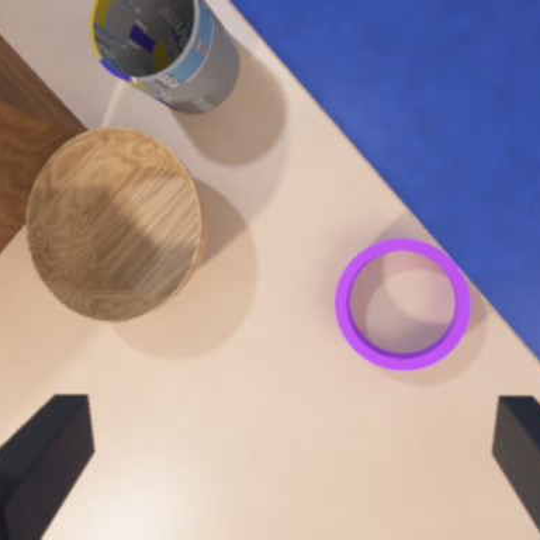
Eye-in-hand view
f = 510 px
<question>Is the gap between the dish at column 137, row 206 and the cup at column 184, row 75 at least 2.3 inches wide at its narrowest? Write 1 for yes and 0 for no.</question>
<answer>0</answer>
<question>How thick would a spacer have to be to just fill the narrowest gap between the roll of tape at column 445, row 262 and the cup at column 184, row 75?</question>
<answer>Around 6.5 inches</answer>
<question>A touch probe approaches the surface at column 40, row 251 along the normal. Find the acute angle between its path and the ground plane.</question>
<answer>Around 12 deg</answer>
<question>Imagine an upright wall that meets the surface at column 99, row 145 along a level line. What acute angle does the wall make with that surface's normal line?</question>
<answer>Around 73 deg</answer>
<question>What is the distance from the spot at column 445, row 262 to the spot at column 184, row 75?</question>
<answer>Around 8.5 inches</answer>
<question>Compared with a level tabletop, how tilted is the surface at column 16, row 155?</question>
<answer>Around 90 deg</answer>
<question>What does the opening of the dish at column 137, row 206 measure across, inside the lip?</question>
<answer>Around 5.5 inches</answer>
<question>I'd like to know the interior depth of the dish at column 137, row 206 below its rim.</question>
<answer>Around 2.1 inches</answer>
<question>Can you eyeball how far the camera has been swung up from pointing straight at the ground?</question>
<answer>Around 16 deg</answer>
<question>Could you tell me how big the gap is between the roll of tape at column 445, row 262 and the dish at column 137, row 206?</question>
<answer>Around 4.0 inches</answer>
